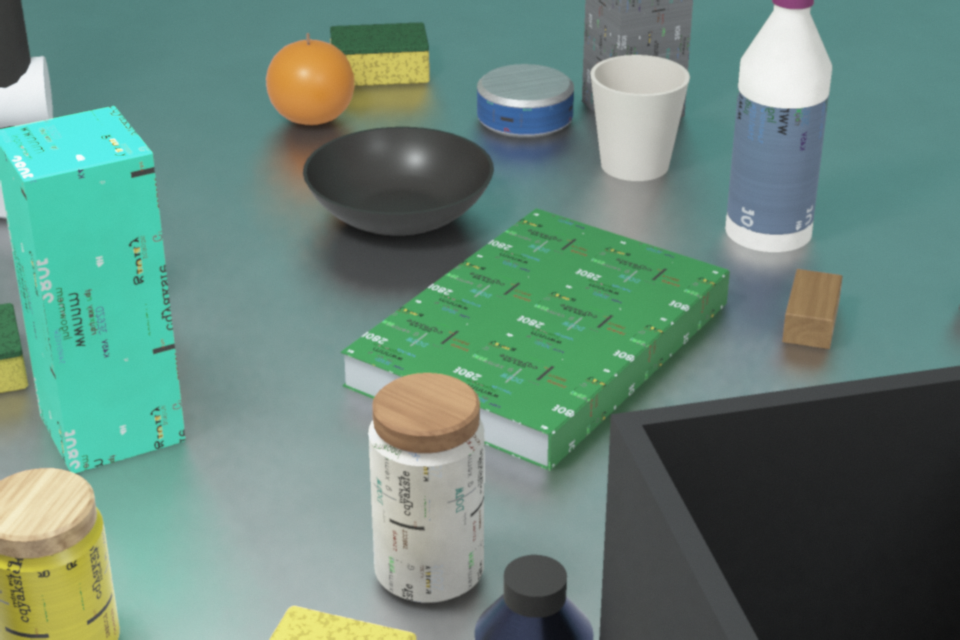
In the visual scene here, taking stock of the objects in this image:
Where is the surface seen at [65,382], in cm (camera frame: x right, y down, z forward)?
(-25.1, 3.8, 102.0)

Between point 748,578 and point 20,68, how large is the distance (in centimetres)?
75.4

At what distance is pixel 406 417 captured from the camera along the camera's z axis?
89.9cm

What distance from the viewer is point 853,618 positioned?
82.2cm

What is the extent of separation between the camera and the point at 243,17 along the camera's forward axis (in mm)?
1686

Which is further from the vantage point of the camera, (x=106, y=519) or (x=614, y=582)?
(x=106, y=519)

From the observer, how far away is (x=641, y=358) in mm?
1127

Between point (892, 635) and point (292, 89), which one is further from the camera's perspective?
point (292, 89)

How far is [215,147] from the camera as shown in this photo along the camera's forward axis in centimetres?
144.1

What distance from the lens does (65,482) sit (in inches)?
34.83

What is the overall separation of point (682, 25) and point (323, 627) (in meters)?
0.730

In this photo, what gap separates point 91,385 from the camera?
103.0 cm

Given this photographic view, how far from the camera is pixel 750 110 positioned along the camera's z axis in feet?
4.075

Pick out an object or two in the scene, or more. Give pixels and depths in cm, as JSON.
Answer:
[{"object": "box", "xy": [93, 285], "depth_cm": 99.7}, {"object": "can", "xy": [525, 100], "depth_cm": 143.9}]

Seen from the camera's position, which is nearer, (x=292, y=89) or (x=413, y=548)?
(x=413, y=548)

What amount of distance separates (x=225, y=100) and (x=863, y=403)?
2.956 ft

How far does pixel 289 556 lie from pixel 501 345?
0.225m

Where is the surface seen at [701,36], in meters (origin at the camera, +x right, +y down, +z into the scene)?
(0.217, -0.277, 1.647)
